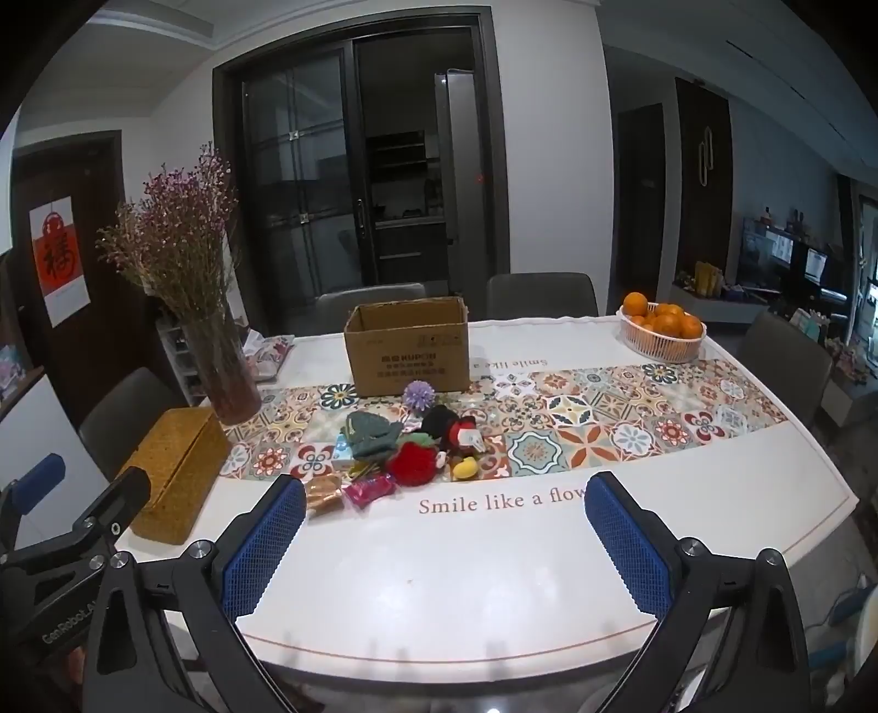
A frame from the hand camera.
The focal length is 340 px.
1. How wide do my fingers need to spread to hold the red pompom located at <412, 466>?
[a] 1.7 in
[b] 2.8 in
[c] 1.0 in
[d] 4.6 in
[b]
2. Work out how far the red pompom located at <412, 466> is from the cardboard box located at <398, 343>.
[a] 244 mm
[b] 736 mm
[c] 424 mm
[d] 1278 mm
[a]
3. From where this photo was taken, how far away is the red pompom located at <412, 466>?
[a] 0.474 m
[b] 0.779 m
[a]
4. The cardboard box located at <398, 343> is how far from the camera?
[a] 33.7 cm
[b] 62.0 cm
[b]
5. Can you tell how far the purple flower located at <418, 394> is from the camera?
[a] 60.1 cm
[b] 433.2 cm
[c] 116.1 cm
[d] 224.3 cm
[a]
